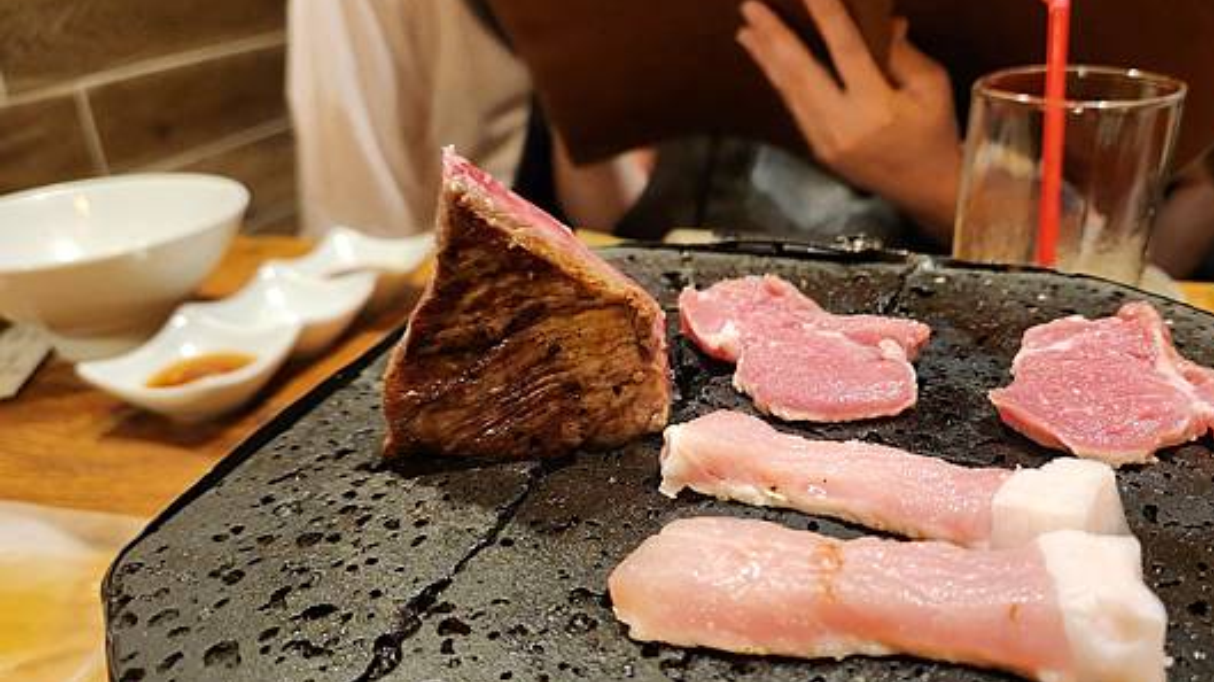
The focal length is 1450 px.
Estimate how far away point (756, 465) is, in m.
0.327
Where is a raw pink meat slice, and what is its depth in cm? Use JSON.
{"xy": [907, 605], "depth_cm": 28.6}
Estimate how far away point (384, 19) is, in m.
0.684
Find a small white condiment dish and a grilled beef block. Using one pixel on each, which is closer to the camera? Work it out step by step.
Small white condiment dish: at (189, 347), depth ≈ 52.4 cm
Grilled beef block: at (522, 338), depth ≈ 34.0 cm
Depths: 34.0 < 52.4
Closer to the camera: grilled beef block
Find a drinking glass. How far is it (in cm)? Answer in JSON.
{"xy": [1091, 168], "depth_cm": 45.4}
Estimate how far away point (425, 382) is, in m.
0.341
